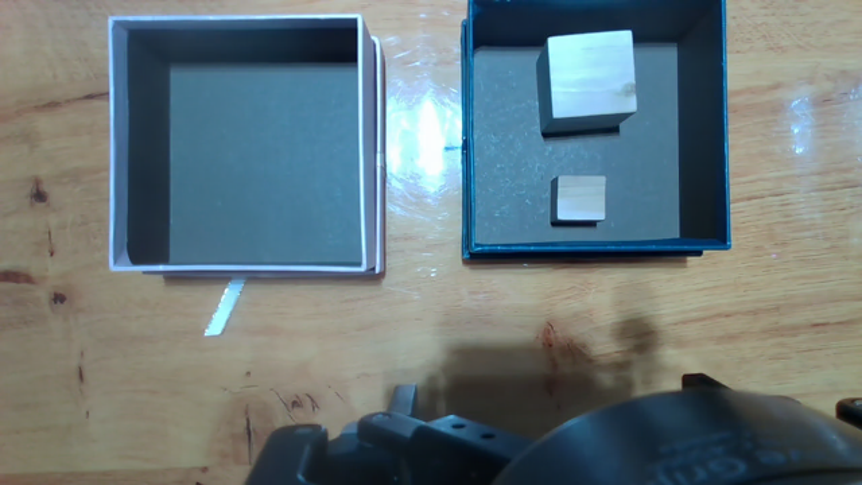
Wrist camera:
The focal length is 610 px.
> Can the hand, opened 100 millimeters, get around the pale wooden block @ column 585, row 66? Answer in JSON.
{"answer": true}
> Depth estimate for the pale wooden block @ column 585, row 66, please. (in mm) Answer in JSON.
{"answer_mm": 367}
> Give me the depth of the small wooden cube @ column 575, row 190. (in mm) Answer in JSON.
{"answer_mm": 387}
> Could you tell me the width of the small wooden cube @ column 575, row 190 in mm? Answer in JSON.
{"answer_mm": 33}
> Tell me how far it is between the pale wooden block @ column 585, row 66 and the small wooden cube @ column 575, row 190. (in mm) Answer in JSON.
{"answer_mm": 75}
